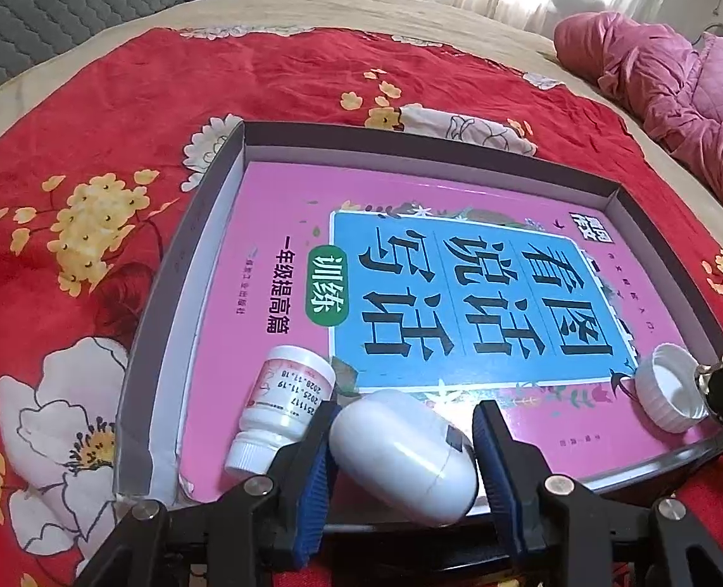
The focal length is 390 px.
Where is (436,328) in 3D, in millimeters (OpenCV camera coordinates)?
(34, 16, 176)

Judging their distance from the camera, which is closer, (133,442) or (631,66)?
(133,442)

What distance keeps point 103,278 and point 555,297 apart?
24.8 centimetres

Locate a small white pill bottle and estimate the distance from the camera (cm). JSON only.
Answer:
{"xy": [282, 407], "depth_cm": 11.6}

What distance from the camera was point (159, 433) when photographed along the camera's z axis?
11.7 centimetres

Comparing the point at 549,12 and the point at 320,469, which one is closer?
the point at 320,469

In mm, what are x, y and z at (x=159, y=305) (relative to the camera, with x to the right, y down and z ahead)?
(-78, 4, 136)

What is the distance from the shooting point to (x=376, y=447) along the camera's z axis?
91 millimetres

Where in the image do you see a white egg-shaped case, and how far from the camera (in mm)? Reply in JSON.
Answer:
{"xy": [402, 458], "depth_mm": 89}

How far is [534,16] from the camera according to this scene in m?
2.023

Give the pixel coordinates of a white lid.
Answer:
[668,388]

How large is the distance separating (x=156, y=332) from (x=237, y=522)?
8.9 centimetres

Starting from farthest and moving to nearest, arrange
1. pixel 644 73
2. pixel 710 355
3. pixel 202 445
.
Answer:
pixel 644 73, pixel 710 355, pixel 202 445

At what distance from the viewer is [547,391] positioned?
6.29 inches

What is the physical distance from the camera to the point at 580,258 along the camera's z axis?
0.233m

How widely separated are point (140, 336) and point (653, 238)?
32.4 centimetres

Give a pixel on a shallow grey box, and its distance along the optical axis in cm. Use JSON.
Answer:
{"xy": [213, 224], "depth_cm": 18.9}

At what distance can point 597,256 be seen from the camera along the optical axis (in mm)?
239

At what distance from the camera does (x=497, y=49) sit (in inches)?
30.30

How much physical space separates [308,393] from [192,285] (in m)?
0.081

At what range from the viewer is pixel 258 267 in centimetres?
18.7
